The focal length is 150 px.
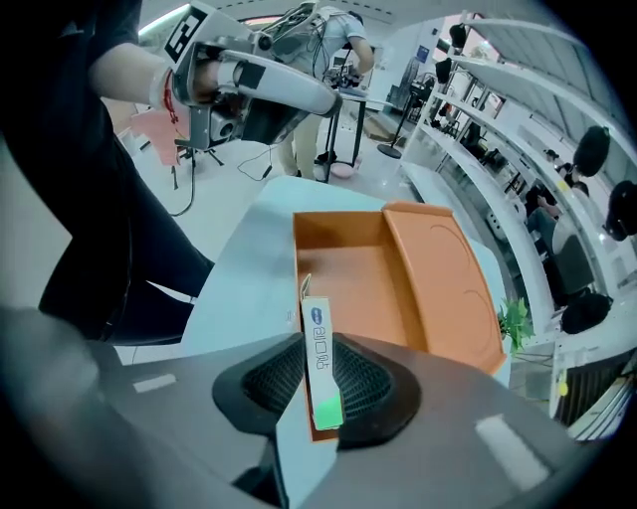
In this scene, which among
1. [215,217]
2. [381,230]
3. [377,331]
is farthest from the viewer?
[215,217]

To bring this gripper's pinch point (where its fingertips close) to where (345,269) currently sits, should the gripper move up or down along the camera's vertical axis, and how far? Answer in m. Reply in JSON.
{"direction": "up", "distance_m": 0.035}

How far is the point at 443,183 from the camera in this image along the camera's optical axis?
1.39m

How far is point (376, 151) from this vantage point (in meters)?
1.85

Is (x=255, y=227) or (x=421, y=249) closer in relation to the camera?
(x=421, y=249)

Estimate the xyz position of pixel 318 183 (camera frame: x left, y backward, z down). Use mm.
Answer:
(-5, -294, -153)

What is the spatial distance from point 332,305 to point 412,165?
205.0 cm

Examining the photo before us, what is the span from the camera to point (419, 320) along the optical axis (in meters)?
0.13

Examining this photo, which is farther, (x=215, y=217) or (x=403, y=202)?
(x=215, y=217)

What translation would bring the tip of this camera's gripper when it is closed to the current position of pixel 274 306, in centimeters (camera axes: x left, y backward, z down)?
(4.7, -7.4, 1.0)

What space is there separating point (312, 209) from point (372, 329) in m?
0.21

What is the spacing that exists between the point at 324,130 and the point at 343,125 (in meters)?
0.64

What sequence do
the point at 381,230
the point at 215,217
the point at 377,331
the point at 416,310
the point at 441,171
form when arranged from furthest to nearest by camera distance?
the point at 441,171, the point at 215,217, the point at 381,230, the point at 377,331, the point at 416,310

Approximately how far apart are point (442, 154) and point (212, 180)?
2671 mm

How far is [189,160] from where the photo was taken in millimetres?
1311

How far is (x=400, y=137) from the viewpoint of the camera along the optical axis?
2072mm

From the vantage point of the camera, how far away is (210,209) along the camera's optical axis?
1.04 metres

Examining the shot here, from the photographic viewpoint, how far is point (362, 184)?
140.7 centimetres

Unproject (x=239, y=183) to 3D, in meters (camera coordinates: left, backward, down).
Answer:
(0.695, -1.186, -0.663)

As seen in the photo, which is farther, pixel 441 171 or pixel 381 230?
pixel 441 171

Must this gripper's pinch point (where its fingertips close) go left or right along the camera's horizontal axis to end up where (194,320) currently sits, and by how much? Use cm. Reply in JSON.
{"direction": "left", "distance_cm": 15.4}

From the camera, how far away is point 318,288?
0.630 ft

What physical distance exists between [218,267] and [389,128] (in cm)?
348.2

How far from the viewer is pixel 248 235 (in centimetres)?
22.2

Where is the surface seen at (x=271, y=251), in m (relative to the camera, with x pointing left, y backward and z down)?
(0.067, -0.214, -0.009)

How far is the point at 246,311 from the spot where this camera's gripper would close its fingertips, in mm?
106

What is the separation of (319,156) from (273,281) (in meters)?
1.58
